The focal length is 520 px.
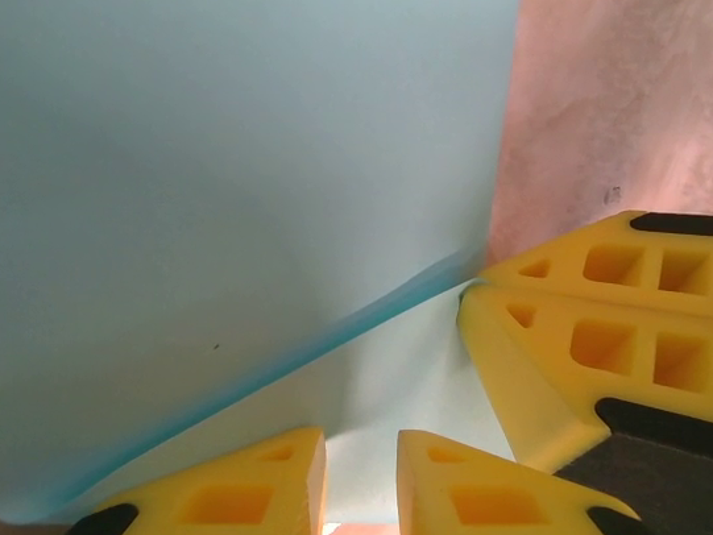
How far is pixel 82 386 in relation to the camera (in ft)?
0.198

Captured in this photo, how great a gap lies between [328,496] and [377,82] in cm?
7.8

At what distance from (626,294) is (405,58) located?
5.5 centimetres

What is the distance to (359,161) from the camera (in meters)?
0.080

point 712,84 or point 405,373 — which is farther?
point 712,84

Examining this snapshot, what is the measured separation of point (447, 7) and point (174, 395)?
72 millimetres

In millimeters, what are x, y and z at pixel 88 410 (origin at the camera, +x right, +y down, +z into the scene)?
(-32, 17, 62)

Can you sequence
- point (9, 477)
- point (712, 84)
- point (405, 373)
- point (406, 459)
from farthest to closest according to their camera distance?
point (712, 84) → point (405, 373) → point (406, 459) → point (9, 477)

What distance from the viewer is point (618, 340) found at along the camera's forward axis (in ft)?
0.281

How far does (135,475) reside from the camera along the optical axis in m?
0.068

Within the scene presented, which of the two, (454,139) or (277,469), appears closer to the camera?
(277,469)

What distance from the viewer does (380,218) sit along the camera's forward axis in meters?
0.087

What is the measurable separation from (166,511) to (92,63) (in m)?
0.052

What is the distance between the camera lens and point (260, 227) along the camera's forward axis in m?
0.071

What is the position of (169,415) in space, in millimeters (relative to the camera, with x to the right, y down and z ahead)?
(-26, 20, 71)

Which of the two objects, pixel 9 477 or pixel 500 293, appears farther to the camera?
pixel 500 293

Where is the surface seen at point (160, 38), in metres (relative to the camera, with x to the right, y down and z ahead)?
(-0.021, -0.024, 0.054)

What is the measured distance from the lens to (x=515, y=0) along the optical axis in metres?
0.095

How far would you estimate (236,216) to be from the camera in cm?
6.8

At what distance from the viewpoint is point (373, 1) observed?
0.073m

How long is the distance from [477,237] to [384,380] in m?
0.036

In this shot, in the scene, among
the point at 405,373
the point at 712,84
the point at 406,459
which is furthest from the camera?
the point at 712,84

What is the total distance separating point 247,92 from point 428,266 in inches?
2.02
